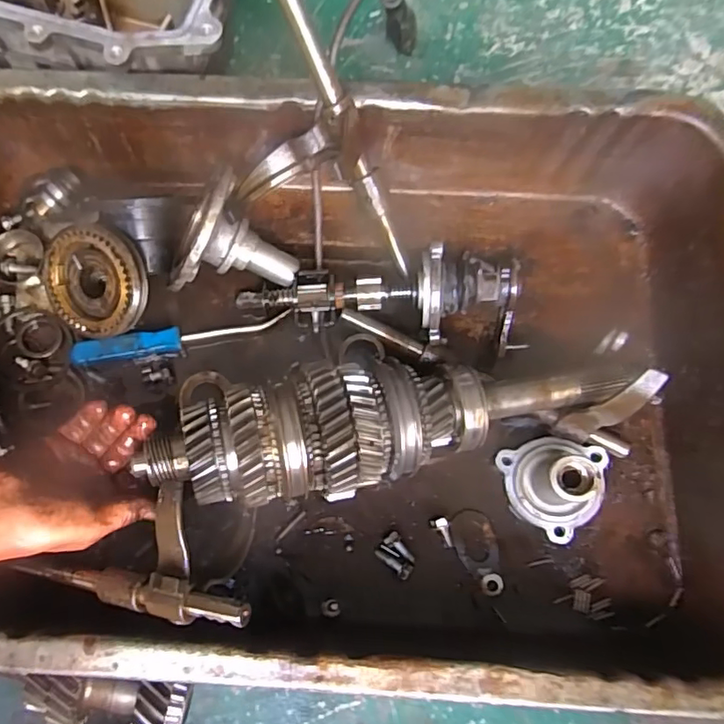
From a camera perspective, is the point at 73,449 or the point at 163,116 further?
the point at 163,116

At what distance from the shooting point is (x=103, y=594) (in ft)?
1.08

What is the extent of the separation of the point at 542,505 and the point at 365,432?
17.5 centimetres

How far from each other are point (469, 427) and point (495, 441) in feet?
0.24

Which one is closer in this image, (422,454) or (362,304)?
(422,454)

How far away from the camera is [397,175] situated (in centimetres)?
52.3

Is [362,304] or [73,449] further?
[362,304]

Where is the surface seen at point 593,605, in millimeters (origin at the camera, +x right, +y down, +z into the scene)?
(175, 193, 438)

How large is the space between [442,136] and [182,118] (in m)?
0.21

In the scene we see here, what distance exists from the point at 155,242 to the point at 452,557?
0.36 meters

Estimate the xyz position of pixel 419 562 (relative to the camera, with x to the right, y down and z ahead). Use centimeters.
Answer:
(4.2, 16.3, 43.3)

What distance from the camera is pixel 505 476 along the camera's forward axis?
1.547 ft

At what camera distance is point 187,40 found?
1.375ft

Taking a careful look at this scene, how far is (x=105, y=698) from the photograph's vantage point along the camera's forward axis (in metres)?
0.33

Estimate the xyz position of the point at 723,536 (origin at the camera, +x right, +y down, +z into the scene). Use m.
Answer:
(0.249, 0.127, 0.417)

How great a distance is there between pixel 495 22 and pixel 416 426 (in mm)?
446

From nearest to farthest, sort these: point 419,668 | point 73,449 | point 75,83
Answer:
1. point 419,668
2. point 73,449
3. point 75,83

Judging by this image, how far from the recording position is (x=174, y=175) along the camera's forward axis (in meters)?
0.50

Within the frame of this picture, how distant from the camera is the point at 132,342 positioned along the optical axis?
0.45 meters

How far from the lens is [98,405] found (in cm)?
37.2

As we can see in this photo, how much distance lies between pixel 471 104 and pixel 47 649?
1.610ft

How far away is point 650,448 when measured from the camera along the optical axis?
499 millimetres

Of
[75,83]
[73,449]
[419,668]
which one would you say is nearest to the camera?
[419,668]
